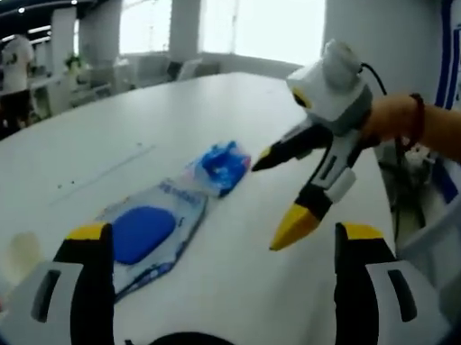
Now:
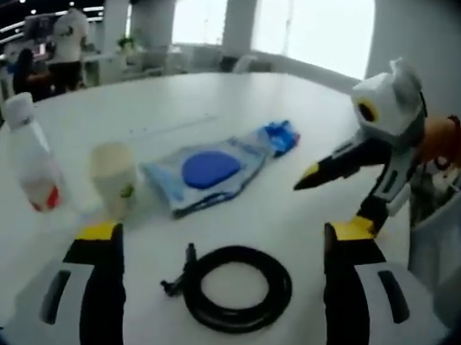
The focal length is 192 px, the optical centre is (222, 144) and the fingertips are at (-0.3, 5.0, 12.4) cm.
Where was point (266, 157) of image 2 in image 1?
[208, 201]
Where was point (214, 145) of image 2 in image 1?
[144, 196]
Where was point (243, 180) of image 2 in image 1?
[178, 245]
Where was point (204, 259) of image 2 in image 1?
out of view
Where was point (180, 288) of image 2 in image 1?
out of view
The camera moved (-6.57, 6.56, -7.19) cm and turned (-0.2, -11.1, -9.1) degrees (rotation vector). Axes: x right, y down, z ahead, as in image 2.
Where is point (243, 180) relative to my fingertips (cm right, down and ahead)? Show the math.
Same point in image 1: (178, 245)
Lens distortion: too large to triangulate
Estimated depth ≈ 30.4 cm
Right of the camera = (x - centre x) · depth / focal length = (243 - 222) · 30.4 / 192 = 3.3 cm
Down from the camera = (y - centre y) · depth / focal length = (180 - 144) · 30.4 / 192 = 5.7 cm
From the fingertips = (right, down, depth) - fingertips = (3.3, 5.7, 30.4) - (-0.3, 5.0, 12.4) = (3.6, 0.7, 18.0) cm
Is that point where the fingertips would close? no
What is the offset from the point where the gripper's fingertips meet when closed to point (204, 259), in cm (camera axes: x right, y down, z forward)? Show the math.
Same point in image 1: out of view, so can't triangulate
Estimated depth ≈ 17.5 cm
Right of the camera ≈ -1.9 cm
Down from the camera ≈ 12.2 cm
From the fingertips = (right, down, depth) - fingertips = (-1.9, 12.2, 17.5) - (-0.3, 5.0, 12.4) = (-1.6, 7.2, 5.1) cm
Is that point where the fingertips would close? no
